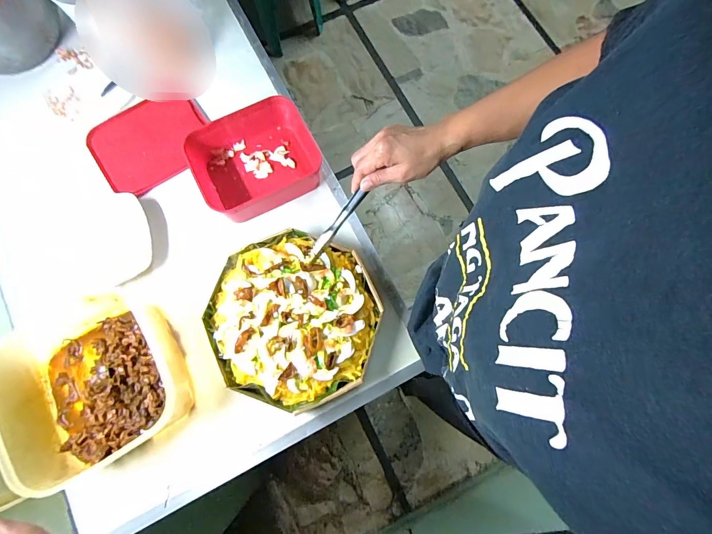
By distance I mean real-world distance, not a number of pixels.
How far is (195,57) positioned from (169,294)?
489 mm

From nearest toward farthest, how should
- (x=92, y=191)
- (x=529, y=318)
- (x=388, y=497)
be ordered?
(x=529, y=318)
(x=92, y=191)
(x=388, y=497)

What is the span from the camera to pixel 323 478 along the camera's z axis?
1172mm

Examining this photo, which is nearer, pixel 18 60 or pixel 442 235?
pixel 18 60

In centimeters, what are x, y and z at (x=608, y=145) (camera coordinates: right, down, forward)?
(13.9, -6.7, 19.5)

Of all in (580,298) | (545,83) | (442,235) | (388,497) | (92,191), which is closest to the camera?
(580,298)

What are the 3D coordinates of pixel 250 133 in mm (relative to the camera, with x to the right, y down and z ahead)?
(-188, -237, 626)

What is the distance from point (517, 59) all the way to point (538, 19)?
234mm

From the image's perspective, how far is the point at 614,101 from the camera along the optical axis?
0.653 ft

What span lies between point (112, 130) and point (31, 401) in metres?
0.457

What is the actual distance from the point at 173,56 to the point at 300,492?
126.8 cm

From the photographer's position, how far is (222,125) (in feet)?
1.948

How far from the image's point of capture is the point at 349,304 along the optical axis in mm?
524

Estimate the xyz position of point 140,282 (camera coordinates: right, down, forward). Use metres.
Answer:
(-0.349, 0.025, 0.570)

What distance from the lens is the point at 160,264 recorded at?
0.596 meters

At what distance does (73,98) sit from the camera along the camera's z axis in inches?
25.86

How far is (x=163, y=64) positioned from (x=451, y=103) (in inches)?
45.32

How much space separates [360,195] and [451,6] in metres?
1.551

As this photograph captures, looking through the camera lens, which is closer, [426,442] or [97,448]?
[97,448]

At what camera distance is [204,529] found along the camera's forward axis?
1.052 metres

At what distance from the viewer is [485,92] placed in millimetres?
1535

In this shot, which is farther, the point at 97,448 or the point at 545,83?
the point at 97,448

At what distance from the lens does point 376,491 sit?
115.3 cm
